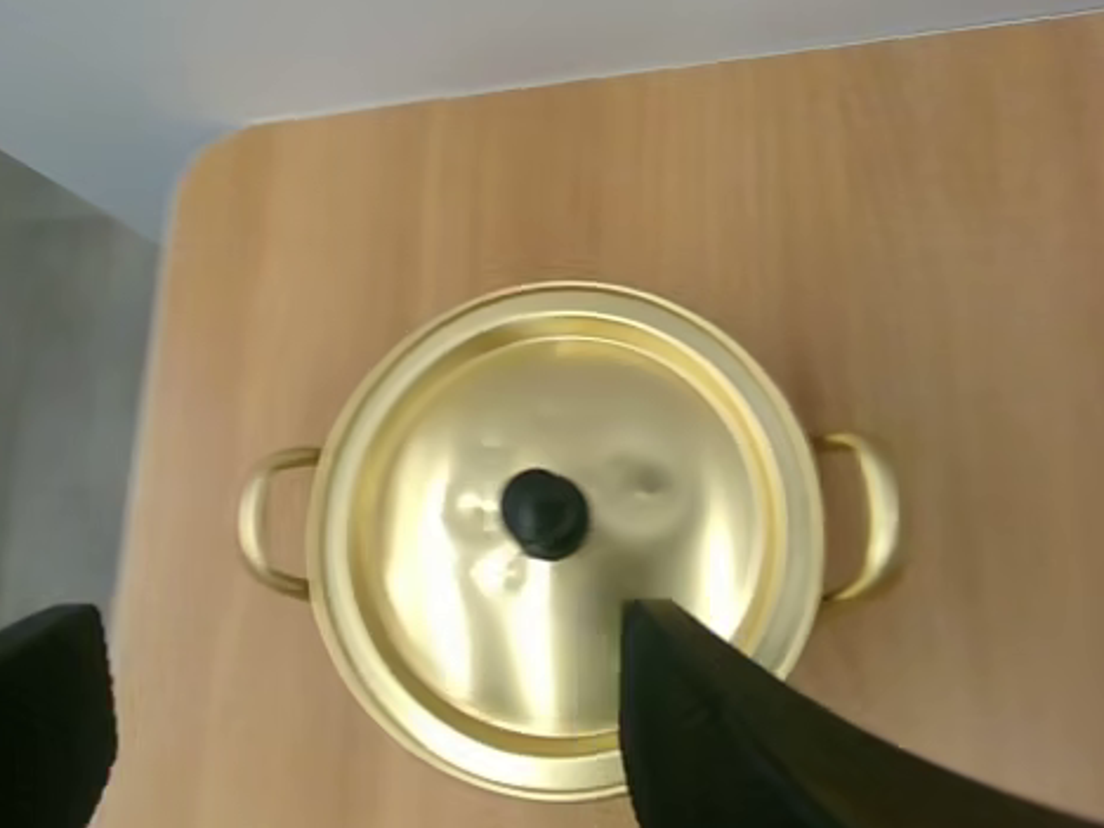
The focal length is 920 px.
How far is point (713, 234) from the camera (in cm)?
38.6
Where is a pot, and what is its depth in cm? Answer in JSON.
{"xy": [543, 529], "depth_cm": 28.0}
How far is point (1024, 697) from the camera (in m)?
0.31
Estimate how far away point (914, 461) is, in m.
0.34
